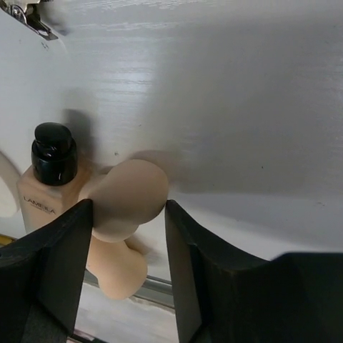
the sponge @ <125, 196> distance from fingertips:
2.2 centimetres
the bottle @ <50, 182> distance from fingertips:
4.2 centimetres
